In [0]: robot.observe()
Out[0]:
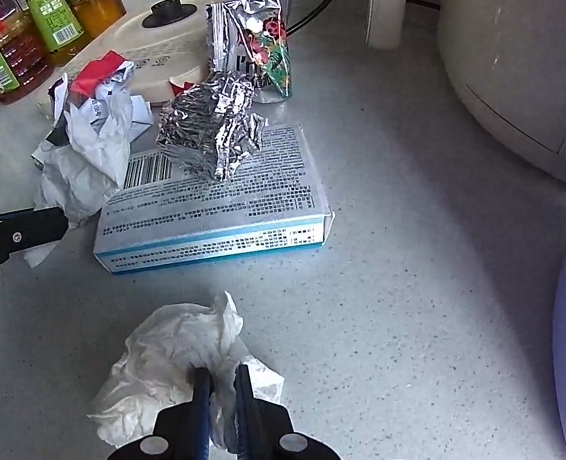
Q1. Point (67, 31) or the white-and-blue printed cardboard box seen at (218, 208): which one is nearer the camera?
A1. white-and-blue printed cardboard box seen at (218, 208)

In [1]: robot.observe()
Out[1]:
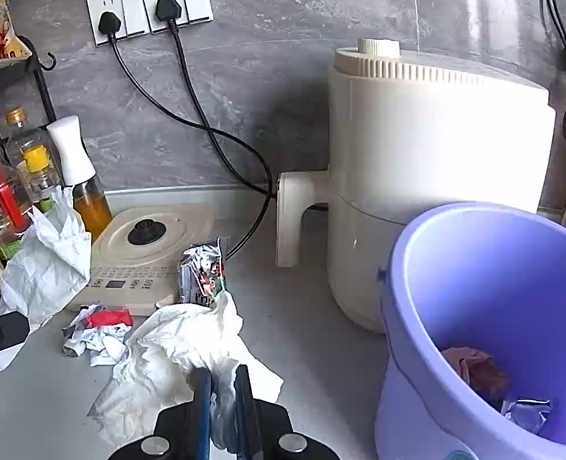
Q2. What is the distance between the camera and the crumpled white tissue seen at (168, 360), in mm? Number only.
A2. 116

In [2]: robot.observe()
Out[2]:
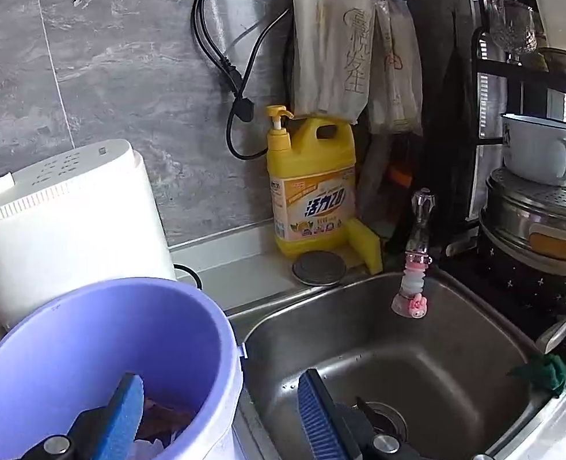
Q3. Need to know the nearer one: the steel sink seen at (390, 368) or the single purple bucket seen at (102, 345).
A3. single purple bucket

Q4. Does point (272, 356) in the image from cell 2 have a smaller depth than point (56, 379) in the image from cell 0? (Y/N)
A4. N

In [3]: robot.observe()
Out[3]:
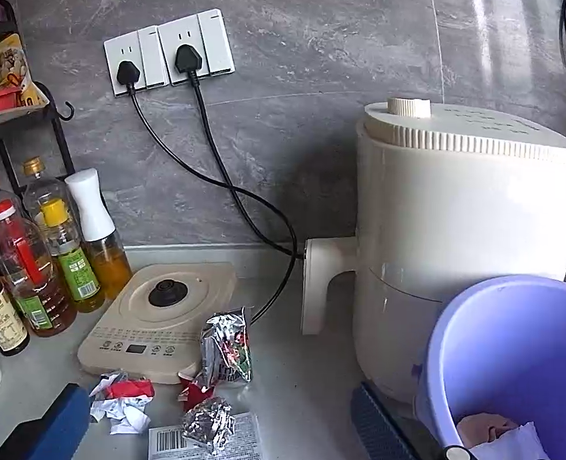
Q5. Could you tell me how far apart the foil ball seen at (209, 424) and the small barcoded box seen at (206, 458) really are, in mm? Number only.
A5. 42

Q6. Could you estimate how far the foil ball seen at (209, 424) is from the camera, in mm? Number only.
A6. 242

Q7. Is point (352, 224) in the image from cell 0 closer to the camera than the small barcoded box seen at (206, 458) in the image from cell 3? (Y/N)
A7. Y

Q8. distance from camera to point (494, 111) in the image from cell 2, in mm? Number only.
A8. 492

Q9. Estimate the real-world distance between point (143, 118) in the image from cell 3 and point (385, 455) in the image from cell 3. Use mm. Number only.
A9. 489

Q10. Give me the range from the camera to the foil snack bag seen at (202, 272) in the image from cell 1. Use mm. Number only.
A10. 361

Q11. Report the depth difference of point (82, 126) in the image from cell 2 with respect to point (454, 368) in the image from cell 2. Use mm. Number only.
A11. -66

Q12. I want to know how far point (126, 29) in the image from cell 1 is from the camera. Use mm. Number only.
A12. 402

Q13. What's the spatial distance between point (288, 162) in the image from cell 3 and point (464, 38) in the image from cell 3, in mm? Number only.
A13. 298

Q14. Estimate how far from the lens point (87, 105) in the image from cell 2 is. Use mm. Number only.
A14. 416

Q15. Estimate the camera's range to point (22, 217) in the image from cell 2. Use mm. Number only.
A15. 227

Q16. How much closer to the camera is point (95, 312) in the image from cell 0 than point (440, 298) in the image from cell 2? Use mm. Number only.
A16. 364

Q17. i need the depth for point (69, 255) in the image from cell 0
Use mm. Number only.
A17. 170

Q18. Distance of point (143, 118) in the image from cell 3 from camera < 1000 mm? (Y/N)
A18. Y

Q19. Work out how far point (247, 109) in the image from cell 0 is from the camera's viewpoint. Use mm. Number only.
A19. 133

